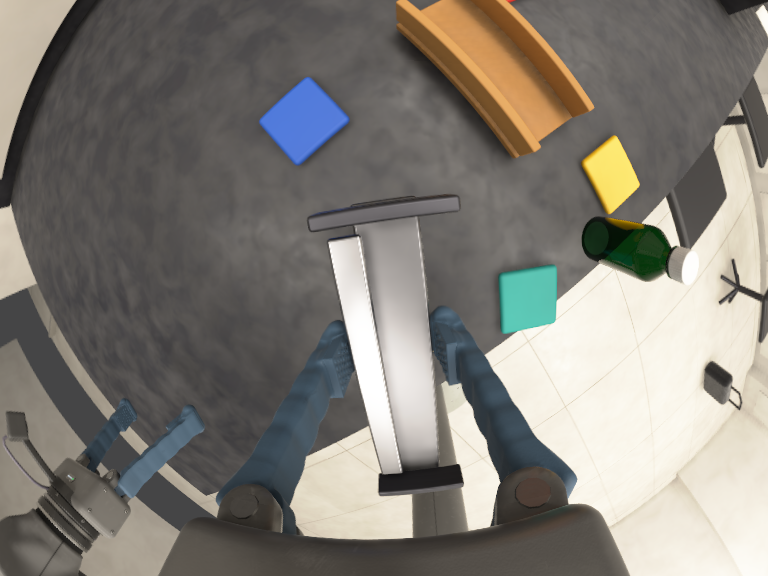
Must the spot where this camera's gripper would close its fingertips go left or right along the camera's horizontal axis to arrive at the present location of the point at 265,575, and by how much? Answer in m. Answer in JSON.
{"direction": "left", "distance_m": 0.028}

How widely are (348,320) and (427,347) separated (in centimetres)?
5.1

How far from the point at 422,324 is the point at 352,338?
4.1 centimetres

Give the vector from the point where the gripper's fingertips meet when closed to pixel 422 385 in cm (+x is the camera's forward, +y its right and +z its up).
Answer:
(0.6, 2.0, -3.3)

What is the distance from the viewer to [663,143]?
0.22 m

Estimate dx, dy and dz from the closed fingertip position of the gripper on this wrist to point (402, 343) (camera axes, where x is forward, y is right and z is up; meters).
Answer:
(-0.004, 0.006, -0.002)

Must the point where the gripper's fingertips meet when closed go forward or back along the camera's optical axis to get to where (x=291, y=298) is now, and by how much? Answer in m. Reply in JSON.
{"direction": "forward", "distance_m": 0.131}

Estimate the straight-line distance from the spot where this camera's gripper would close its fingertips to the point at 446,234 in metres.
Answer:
0.14

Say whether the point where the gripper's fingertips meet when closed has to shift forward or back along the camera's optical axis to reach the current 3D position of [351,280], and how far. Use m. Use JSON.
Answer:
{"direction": "back", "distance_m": 0.025}

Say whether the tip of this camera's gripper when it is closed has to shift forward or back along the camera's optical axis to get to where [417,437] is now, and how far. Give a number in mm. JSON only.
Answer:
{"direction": "forward", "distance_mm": 24}

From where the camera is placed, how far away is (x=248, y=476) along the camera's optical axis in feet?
0.23

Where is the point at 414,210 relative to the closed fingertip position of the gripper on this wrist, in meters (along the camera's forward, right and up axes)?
(-0.051, 0.008, 0.065)

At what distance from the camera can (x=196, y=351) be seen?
0.34m

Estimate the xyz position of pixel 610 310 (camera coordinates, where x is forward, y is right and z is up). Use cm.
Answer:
(120.8, 119.7, -11.9)

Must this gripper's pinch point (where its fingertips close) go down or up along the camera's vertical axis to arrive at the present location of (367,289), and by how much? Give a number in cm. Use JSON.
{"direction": "up", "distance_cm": 3.0}

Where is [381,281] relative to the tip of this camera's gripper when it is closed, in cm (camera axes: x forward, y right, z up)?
(-1.7, -0.7, 3.4)

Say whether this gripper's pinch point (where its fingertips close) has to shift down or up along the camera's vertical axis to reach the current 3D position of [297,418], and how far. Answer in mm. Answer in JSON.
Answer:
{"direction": "down", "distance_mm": 20}

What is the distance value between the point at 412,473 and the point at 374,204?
0.21 m

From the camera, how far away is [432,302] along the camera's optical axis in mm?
299

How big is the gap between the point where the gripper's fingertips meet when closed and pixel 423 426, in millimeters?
76
